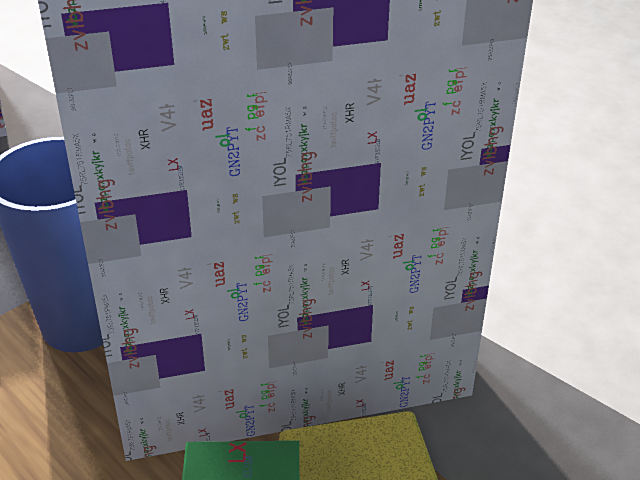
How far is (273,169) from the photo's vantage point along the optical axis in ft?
1.378

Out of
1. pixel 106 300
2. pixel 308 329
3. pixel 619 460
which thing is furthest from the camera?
pixel 619 460

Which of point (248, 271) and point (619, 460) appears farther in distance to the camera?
point (619, 460)

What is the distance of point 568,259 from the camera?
5.788 ft

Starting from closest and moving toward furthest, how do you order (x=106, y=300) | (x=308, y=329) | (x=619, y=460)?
1. (x=106, y=300)
2. (x=308, y=329)
3. (x=619, y=460)

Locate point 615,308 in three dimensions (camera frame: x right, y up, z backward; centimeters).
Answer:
(50.1, -11.6, -166.6)

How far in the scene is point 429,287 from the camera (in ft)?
1.602

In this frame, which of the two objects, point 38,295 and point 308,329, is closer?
point 308,329

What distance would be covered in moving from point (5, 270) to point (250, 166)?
0.281 metres

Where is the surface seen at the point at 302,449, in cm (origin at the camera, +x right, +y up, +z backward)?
(-0.8, -10.1, -47.2)

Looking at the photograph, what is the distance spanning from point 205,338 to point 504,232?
1409 millimetres

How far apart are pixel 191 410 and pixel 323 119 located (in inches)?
7.03

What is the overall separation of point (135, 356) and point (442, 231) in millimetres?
158

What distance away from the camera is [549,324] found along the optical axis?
1.636 metres

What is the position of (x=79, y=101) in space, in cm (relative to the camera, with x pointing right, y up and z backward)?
(-9.2, 5.3, -37.8)

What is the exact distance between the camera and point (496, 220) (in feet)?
1.544

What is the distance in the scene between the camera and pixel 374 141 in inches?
16.68

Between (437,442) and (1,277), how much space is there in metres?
0.297

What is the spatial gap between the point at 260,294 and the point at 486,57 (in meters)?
0.151

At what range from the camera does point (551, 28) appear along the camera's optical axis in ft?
8.029

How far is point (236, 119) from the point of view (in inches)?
15.74

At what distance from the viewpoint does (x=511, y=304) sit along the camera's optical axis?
167.3 centimetres
